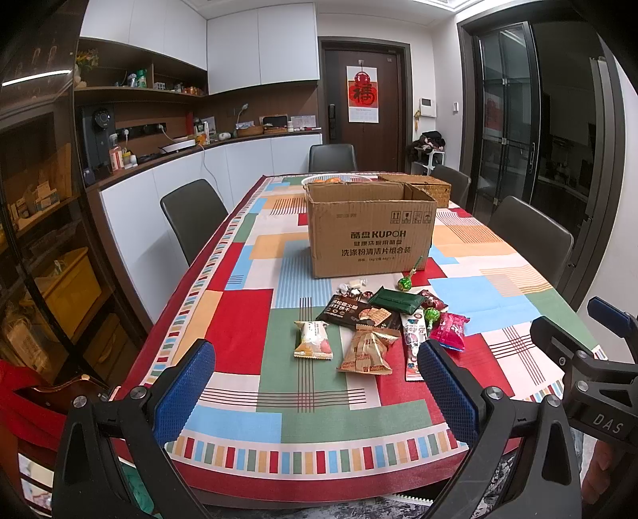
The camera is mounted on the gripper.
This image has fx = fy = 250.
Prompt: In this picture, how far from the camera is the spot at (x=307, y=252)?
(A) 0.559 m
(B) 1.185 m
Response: A

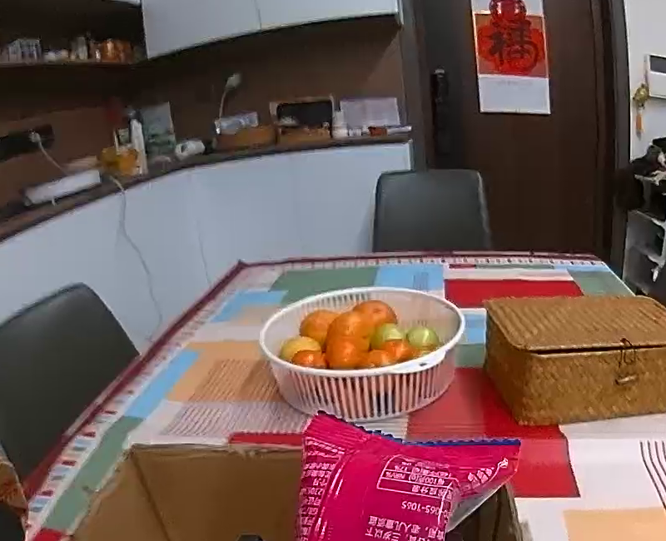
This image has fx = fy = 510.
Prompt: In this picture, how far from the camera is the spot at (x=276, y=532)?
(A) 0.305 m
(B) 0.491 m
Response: A

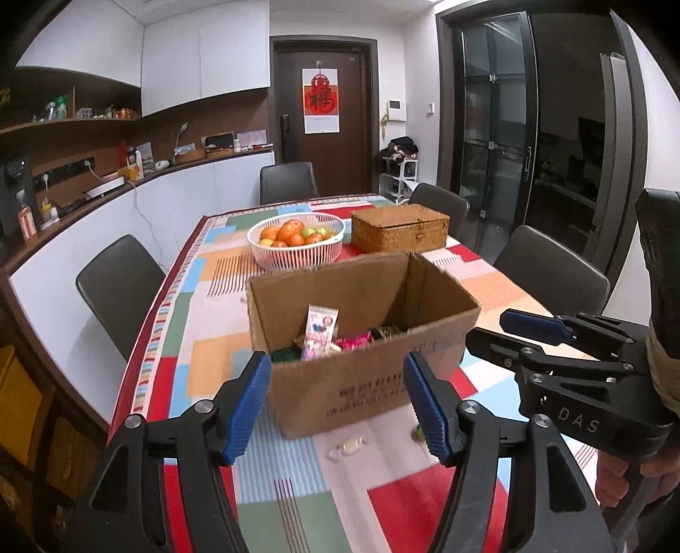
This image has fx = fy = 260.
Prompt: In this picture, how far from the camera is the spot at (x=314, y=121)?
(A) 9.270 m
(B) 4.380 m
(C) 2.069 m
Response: C

